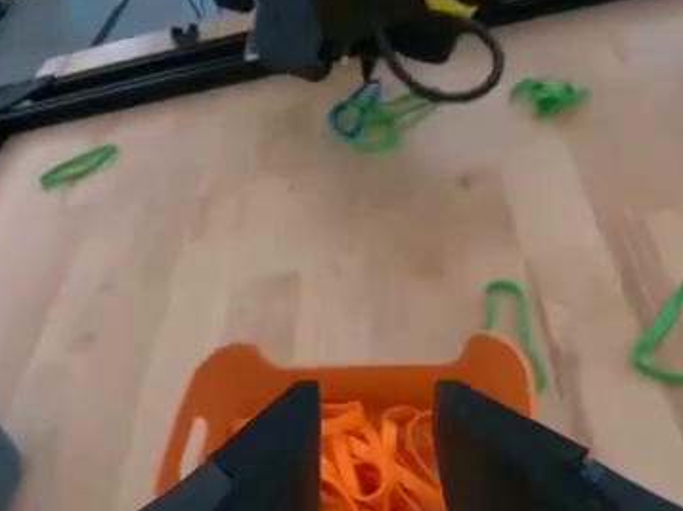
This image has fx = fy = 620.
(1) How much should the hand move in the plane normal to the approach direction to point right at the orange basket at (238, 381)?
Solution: 5.3 cm left; 8.4 cm down
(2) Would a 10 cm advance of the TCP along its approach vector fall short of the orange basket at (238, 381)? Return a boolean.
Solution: true
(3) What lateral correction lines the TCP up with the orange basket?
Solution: 5.3 cm left
